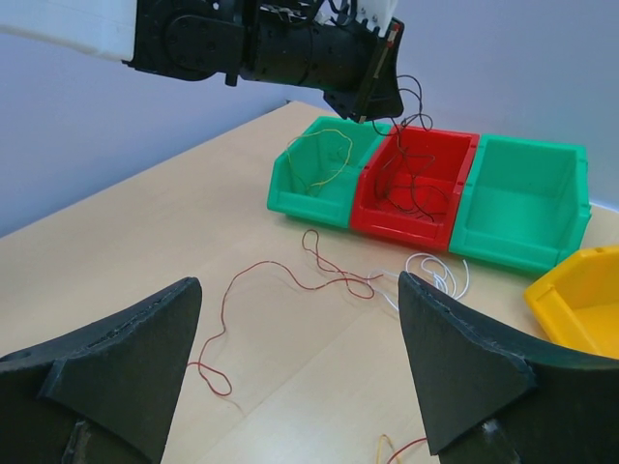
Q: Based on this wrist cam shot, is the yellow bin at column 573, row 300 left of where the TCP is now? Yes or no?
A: no
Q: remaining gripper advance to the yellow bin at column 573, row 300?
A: 0.104 m
